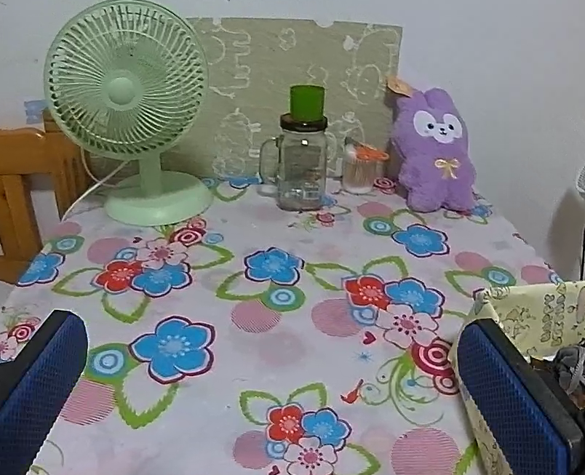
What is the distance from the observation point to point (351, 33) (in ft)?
2.342

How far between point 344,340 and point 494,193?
0.616 metres

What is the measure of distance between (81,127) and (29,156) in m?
0.280

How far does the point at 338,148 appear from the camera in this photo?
815mm

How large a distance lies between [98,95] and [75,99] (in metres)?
0.039

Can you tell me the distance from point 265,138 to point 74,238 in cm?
38.0

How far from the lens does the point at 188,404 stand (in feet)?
1.211

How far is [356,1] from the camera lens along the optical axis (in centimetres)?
68.5

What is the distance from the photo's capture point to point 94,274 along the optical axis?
1.728 ft

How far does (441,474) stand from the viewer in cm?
31.0

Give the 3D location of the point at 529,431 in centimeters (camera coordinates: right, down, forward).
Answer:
(4.8, 4.1, 7.6)

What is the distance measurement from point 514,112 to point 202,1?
0.638 metres

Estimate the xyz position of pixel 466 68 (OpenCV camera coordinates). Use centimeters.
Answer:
(33.2, -30.9, 75.9)

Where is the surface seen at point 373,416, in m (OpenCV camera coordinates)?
(0.071, 0.157, 0.367)

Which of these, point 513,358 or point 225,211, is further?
point 225,211

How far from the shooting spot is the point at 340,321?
48.0 centimetres

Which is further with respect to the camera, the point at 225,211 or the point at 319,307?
the point at 225,211

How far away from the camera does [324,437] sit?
34.8 cm

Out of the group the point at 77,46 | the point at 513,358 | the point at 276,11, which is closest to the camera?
the point at 513,358

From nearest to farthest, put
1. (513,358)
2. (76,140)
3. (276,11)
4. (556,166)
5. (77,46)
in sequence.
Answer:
(513,358)
(77,46)
(76,140)
(276,11)
(556,166)

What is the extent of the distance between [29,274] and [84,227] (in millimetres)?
135

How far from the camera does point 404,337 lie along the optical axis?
1.499ft

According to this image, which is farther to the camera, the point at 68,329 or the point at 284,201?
the point at 284,201
